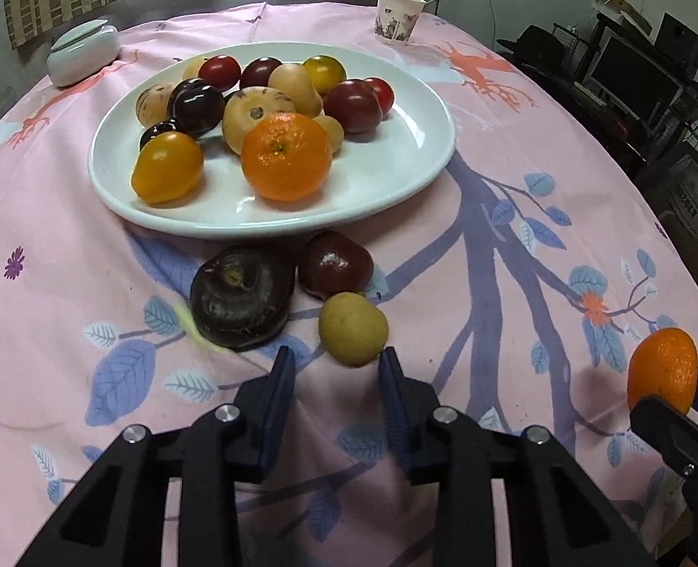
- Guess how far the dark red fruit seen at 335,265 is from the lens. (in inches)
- Around 5 inches.
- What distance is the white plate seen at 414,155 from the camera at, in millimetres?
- It's 191 millimetres away.
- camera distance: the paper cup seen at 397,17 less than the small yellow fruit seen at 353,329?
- No
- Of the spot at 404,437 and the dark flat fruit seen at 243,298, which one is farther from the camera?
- The farther one is the dark flat fruit seen at 243,298.
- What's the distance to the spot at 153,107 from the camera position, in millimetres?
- The camera is 164 millimetres from the spot at 153,107.
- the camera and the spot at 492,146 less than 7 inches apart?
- No
